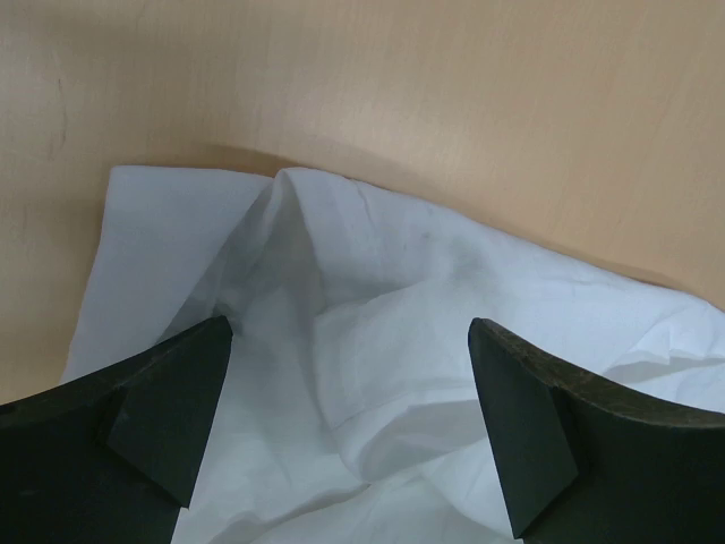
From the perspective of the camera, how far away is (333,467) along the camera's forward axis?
204 millimetres

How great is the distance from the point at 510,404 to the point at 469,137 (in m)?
0.109

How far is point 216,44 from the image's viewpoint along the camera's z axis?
12.7 centimetres

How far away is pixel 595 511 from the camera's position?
71mm

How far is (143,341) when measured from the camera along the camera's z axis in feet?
0.481

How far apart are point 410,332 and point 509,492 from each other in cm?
8.9

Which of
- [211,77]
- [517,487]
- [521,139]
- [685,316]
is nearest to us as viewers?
[517,487]

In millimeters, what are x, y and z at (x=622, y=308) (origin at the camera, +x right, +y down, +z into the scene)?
(146, 17, 251)

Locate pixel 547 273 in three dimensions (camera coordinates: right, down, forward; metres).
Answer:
(0.088, -0.002, 0.214)

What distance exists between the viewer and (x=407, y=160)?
0.547ft

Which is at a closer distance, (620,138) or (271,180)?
(271,180)

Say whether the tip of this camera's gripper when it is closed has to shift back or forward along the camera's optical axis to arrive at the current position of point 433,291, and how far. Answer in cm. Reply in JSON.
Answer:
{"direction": "forward", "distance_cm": 4.0}

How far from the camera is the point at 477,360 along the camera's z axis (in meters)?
0.141

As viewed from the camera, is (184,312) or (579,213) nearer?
(184,312)

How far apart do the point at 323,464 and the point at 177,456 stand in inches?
4.04

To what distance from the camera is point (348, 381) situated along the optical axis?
0.616 ft

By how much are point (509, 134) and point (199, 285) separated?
0.442ft

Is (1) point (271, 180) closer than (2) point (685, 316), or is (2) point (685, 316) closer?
(1) point (271, 180)

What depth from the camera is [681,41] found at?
20.5cm

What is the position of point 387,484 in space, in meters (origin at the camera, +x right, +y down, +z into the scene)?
(0.011, 0.104, 0.224)

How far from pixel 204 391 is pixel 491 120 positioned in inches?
5.68

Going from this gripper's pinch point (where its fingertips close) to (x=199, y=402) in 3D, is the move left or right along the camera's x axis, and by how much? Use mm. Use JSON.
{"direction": "left", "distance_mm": 41}

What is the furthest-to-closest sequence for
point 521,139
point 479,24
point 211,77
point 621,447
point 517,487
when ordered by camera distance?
1. point 521,139
2. point 479,24
3. point 211,77
4. point 517,487
5. point 621,447

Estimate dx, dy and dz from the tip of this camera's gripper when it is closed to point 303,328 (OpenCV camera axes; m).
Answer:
(-0.018, 0.003, 0.022)

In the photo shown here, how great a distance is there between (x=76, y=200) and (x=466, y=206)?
0.457 ft

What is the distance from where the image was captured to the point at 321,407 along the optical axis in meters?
0.188

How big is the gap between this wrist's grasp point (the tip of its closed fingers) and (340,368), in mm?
41
